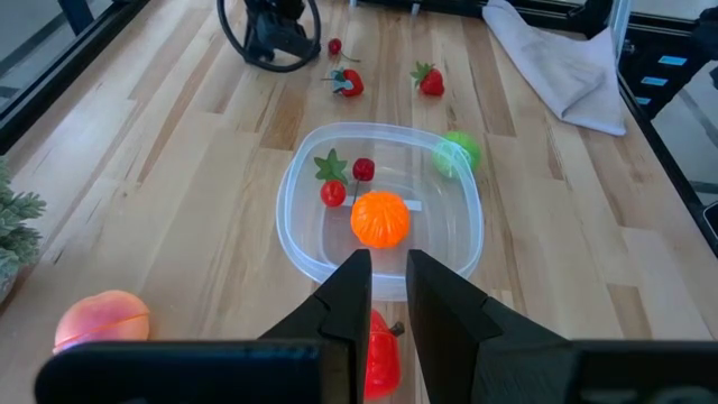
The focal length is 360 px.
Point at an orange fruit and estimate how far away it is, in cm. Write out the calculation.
Pixel: (381, 219)
Edges: (352, 217), (408, 223)
Size in the image = sqrt((408 - 352)^2 + (223 - 217)^2) = 56 px
True size: about 4.9 cm
Depth = focal length * true size / size in the image = 360 * 4.9 / 56 = 31.5 cm
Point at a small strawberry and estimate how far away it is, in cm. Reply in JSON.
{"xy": [332, 192], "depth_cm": 34.3}
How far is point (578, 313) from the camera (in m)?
0.313
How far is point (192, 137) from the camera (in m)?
0.388
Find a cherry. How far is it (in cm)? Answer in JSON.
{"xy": [364, 170], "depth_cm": 36.3}
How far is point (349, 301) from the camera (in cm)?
7.2
